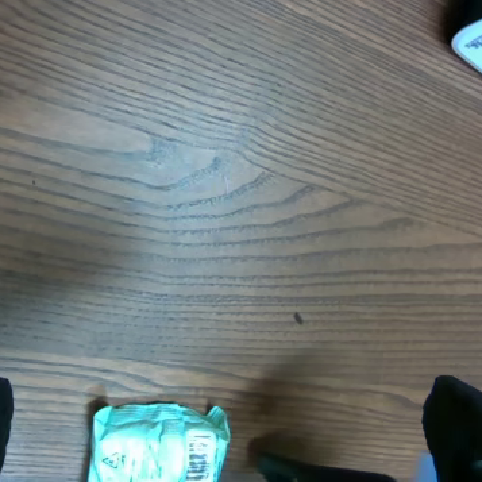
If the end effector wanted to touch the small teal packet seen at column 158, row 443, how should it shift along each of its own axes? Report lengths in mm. Left by 29 mm / down by 131 mm / forward by 93 mm.
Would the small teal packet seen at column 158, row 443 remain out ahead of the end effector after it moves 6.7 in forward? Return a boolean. False
